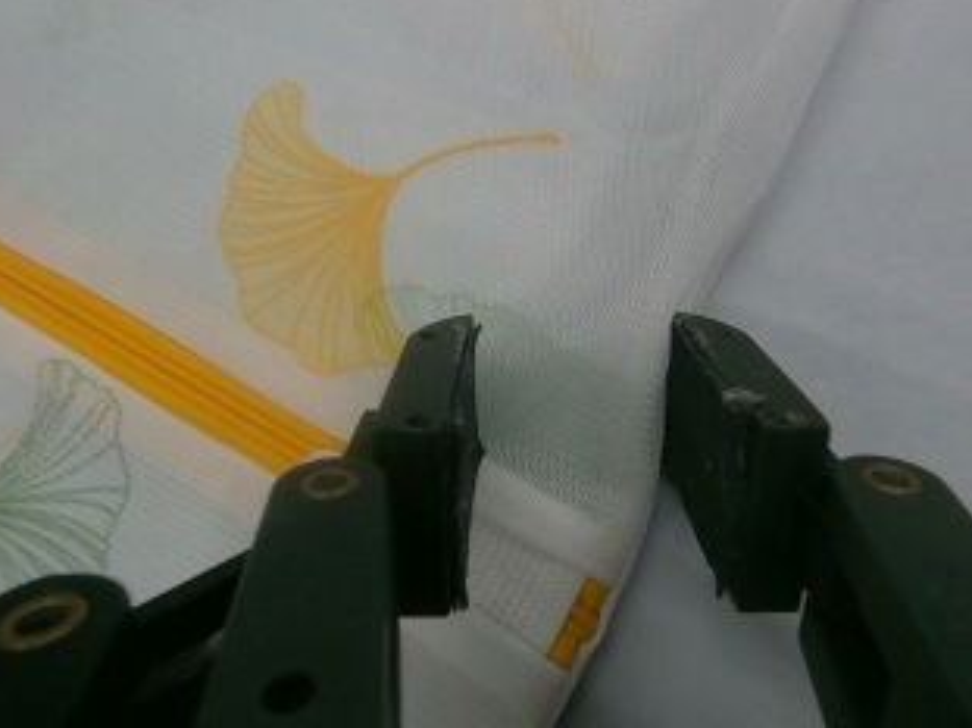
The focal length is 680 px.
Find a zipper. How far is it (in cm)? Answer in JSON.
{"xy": [76, 317], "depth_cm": 13.0}
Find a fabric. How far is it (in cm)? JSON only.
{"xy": [220, 176], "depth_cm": 13.4}
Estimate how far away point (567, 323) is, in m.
0.10
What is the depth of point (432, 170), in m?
0.13
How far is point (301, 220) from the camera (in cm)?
12.9
